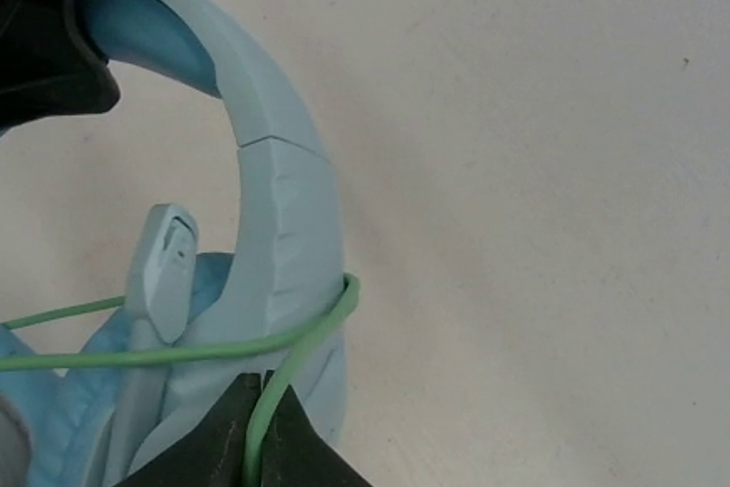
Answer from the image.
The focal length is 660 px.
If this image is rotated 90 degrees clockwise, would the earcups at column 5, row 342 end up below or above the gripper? Above
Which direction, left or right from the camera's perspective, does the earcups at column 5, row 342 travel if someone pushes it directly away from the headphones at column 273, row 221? Left
